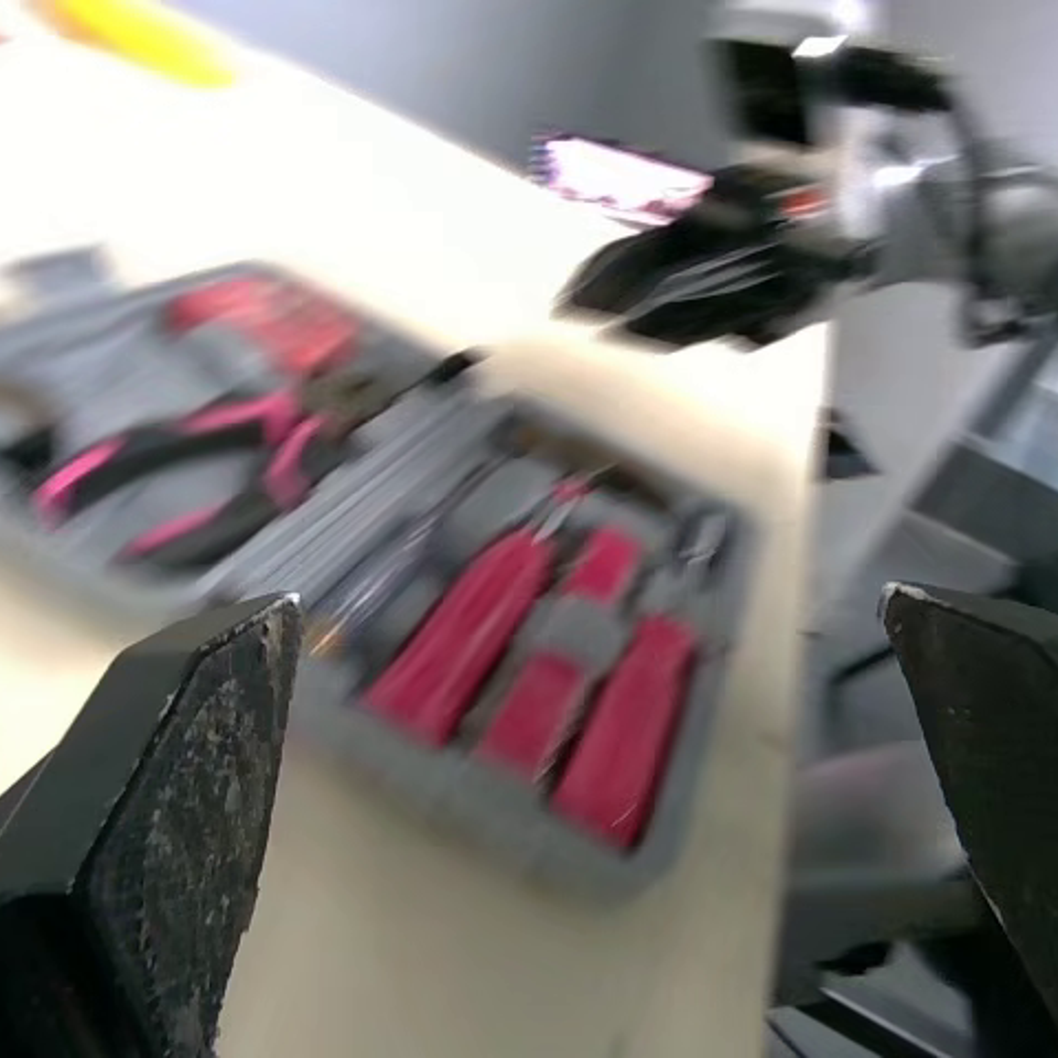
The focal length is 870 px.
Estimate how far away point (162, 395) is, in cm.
26.0
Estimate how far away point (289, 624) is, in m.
0.100
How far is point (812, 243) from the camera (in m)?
0.280
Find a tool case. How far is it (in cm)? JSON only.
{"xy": [545, 726], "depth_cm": 20.0}
